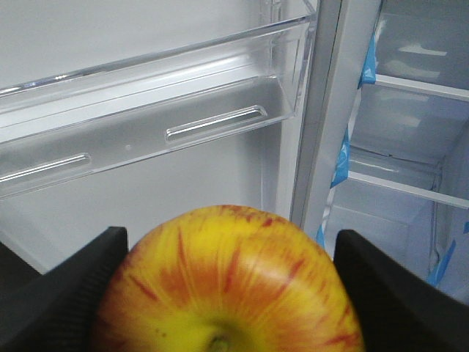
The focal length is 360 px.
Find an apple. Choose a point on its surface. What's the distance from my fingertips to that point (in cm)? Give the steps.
Where the fingertips would meet: at (235, 252), depth ≈ 12.0 cm
Apple: at (223, 271), depth ≈ 8.9 cm
Ahead = object depth - fingertip depth = 8.9 - 12.0 = -3.1 cm
Right of the fingertips ≈ -0.3 cm
Down from the fingertips ≈ -0.3 cm
Straight-line distance = sqrt(ahead^2 + right^2 + down^2) = sqrt((-3.1)^2 + (-0.3)^2 + (-0.3)^2) = 3.1 cm
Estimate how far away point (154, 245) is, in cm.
9.7
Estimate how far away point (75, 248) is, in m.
0.44
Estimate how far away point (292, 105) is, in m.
0.28
